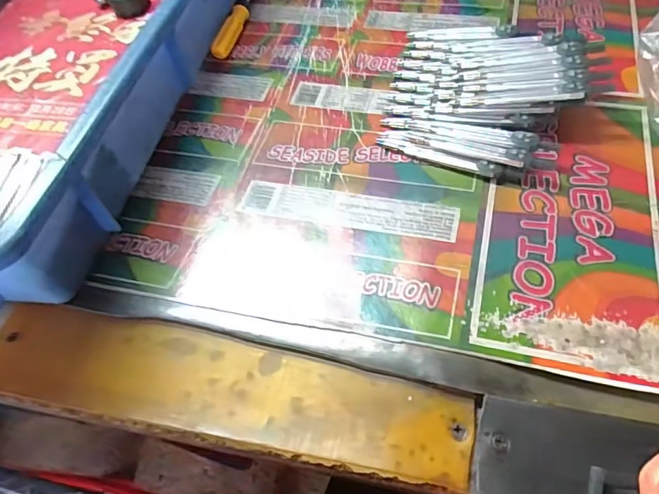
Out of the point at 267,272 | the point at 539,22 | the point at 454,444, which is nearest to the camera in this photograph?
the point at 454,444

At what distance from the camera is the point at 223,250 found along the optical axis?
341 mm

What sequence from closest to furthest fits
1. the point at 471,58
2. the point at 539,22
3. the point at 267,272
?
the point at 267,272 < the point at 471,58 < the point at 539,22

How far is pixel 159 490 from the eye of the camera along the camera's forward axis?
0.918m

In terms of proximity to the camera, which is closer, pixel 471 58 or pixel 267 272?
pixel 267 272

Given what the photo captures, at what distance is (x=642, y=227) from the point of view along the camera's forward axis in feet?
0.984

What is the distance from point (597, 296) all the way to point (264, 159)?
250 millimetres

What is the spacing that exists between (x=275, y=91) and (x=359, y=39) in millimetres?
98

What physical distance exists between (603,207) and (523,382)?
0.136 meters

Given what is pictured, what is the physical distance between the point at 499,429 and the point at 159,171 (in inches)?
11.47

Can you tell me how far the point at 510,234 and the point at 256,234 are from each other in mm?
168

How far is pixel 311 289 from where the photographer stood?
1.017 ft

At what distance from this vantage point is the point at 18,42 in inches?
19.99

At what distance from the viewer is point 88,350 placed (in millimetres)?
309

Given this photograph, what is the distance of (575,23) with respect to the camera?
42.1 centimetres

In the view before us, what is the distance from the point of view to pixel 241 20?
475mm

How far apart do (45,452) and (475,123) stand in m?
0.880

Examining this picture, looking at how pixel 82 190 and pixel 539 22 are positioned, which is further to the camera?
pixel 539 22

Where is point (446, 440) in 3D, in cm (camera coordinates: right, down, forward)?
(6.0, 9.8, 25.4)

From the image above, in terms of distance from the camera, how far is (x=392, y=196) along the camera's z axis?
0.344 metres

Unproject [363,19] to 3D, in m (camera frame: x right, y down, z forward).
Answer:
(0.033, -0.220, 0.470)

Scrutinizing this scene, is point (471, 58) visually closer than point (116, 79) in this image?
No

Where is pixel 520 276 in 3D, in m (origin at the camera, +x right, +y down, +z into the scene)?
(0.116, 0.018, 0.294)
